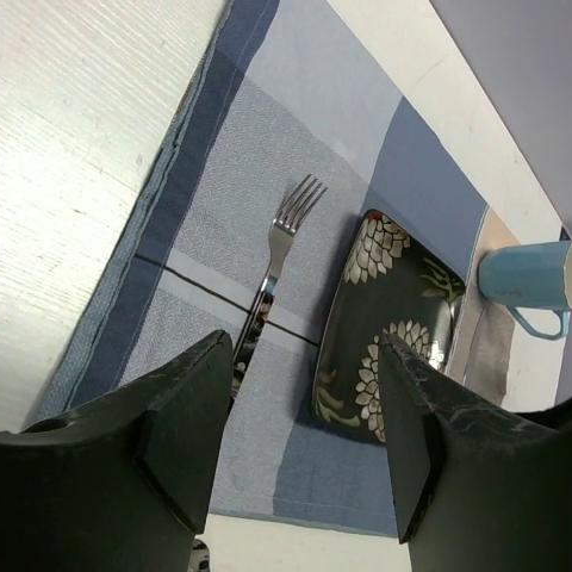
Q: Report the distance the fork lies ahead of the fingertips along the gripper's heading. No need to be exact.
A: About 9 inches
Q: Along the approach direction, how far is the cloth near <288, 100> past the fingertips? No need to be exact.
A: About 11 inches
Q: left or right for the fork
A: Left
